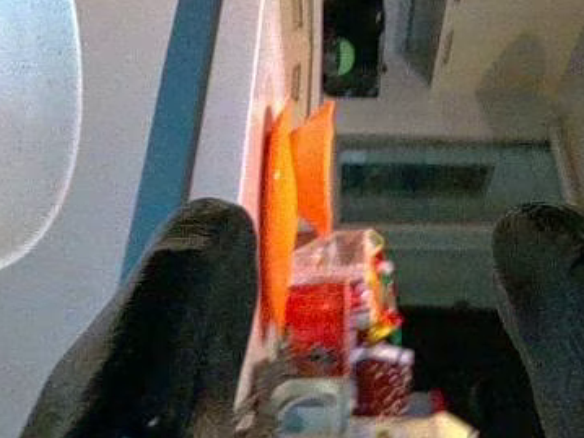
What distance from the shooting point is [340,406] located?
2.115 ft

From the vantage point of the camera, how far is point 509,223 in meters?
0.097

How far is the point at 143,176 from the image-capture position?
1.609 ft

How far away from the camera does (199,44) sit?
57.1cm

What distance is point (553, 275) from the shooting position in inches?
3.22

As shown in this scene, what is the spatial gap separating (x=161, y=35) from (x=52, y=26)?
14.54 inches

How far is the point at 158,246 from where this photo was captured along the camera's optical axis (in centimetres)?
8.5

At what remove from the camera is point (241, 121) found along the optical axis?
495 mm

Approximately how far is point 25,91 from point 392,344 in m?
0.699

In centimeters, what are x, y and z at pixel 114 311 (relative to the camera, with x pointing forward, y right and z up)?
(7.2, -1.9, -1.0)

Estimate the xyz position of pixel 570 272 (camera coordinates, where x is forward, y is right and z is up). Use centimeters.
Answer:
(7.8, 3.3, -0.6)

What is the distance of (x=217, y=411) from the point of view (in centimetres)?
7.4

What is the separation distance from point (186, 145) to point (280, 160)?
0.131m

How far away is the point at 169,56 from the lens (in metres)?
0.564

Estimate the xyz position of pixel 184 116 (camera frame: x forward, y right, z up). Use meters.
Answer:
(0.524, -0.085, 0.083)
